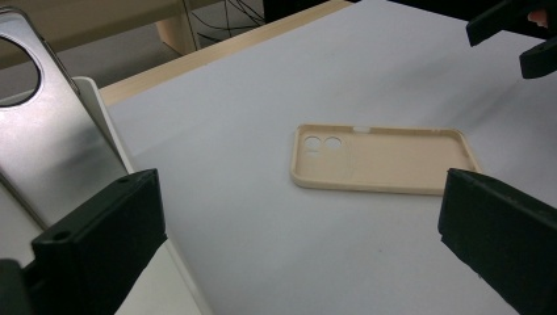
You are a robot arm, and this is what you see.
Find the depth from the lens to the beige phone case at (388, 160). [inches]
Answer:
It's roughly 11.0 in from the lens.
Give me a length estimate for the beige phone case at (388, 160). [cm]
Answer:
Somewhere around 17.6 cm.
